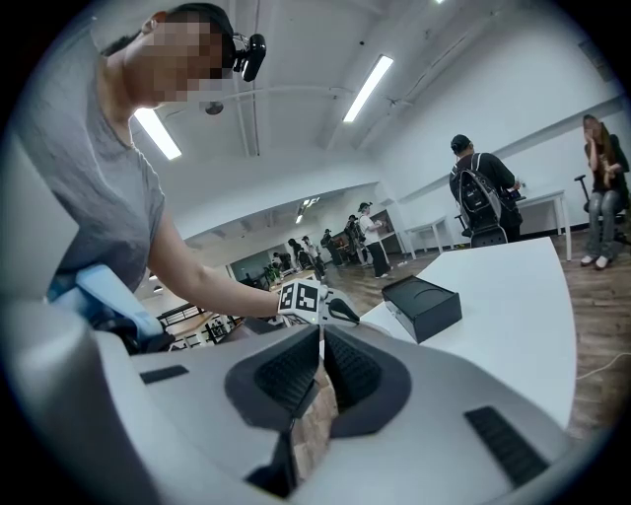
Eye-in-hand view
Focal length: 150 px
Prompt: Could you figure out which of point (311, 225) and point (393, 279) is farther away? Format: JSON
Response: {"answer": "point (311, 225)"}

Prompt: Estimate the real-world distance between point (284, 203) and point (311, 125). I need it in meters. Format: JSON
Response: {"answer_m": 1.50}

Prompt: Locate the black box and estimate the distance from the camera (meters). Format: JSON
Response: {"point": [421, 304], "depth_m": 0.33}

